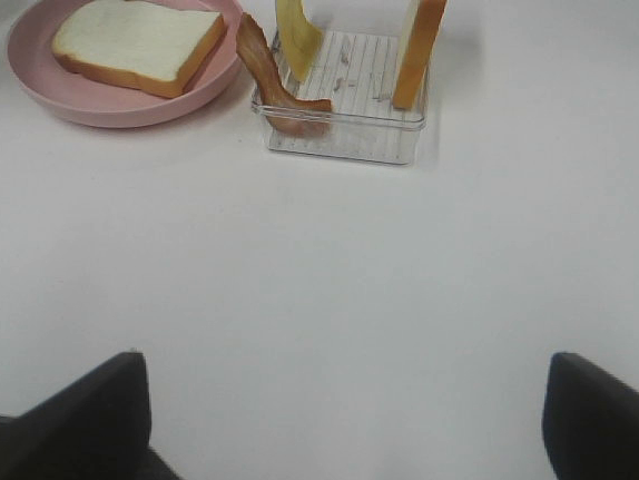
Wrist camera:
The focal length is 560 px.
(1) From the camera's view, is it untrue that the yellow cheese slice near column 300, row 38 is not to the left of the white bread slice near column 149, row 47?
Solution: no
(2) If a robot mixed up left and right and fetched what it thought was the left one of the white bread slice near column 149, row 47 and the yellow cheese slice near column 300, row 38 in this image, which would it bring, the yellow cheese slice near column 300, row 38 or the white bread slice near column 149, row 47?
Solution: the yellow cheese slice
